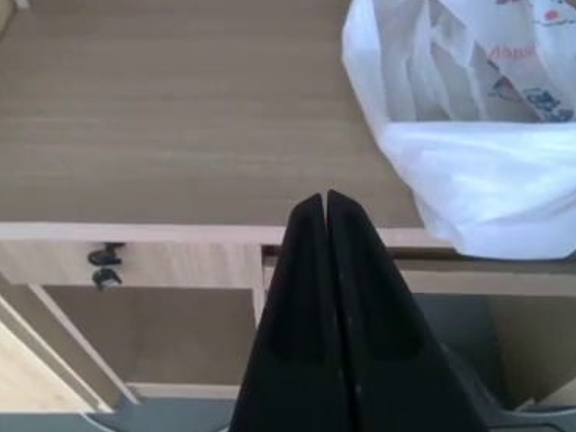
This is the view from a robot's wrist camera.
Give the depth of the bag at (486, 91) relative to the camera. Measure in mm. Answer: 561 millimeters
Is pixel (216, 43) farther from the camera than pixel (479, 196)? (Y/N) Answer: Y
Can you tell if pixel (18, 388) is closer to the camera than pixel (334, 79)? (Y/N) Answer: N
closest to cam between pixel (470, 202) and pixel (234, 235)? Answer: pixel (470, 202)
What distance separates pixel (157, 393) from the camera (mm)? Answer: 1026 millimeters
distance pixel (157, 393) and the bag at (486, 91)
Measure in mm. Answer: 831 millimeters
